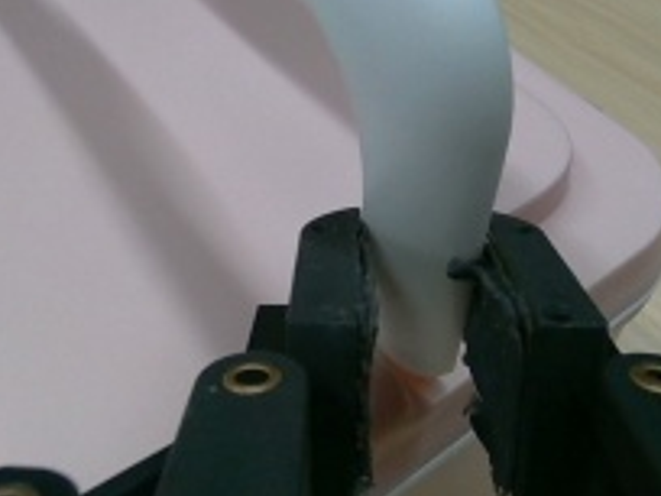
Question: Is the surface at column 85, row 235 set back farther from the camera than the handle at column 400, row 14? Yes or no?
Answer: Yes

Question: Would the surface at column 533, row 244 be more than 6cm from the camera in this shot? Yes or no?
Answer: Yes

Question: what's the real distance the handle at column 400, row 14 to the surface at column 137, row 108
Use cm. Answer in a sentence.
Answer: The distance from the handle at column 400, row 14 to the surface at column 137, row 108 is 11.9cm.

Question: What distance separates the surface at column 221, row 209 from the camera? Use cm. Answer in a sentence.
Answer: In this image, the depth of the surface at column 221, row 209 is roughly 14.9cm.

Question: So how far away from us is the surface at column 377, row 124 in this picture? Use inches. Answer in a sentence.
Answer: The surface at column 377, row 124 appears at a camera distance of 3.2in.

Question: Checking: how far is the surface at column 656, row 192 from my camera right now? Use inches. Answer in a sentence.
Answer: From the viewpoint of this photo, the surface at column 656, row 192 is 6.0in away.

